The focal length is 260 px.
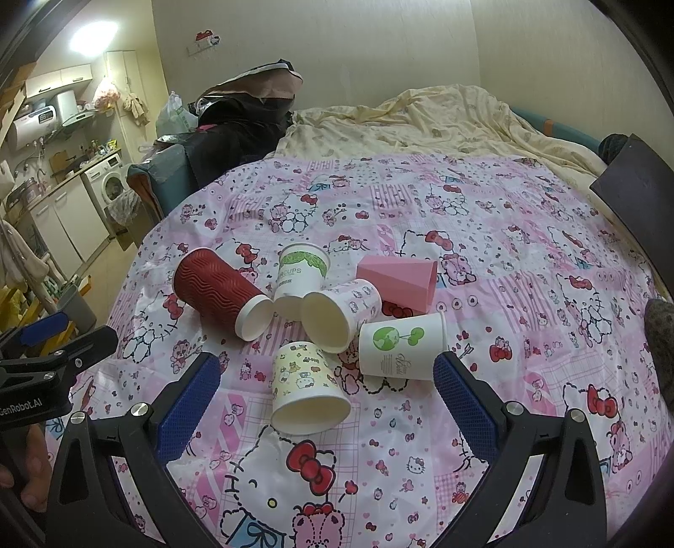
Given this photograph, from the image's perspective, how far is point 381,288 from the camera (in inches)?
11.91

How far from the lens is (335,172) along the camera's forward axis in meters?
0.697

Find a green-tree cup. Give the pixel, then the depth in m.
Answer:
(402, 347), 0.216 m

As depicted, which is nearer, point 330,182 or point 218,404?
point 218,404

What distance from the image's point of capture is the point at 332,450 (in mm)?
199

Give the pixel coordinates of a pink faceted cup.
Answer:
(400, 283)

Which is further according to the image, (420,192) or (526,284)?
(420,192)

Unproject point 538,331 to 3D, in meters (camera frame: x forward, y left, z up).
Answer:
(0.234, -0.260, -0.062)

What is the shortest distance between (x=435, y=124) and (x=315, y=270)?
1.138m

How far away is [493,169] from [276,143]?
913 mm

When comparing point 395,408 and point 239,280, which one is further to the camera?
point 239,280

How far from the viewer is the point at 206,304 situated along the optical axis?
0.288 metres

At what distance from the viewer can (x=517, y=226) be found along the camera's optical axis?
391mm

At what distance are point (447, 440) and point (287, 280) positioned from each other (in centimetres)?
24.7

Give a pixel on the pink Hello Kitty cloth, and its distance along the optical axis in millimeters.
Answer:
(505, 295), 286 millimeters

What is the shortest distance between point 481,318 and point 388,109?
1.315 metres

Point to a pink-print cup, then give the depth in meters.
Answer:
(341,313), 0.241 meters

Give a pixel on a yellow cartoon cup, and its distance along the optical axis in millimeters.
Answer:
[307,387], 192 millimeters

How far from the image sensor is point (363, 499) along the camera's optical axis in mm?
152

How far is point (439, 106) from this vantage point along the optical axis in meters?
1.064

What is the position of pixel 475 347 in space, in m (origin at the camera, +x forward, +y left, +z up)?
(0.253, -0.170, -0.076)

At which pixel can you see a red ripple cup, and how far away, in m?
(219, 288), 0.285 m

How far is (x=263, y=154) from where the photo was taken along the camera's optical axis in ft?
3.260
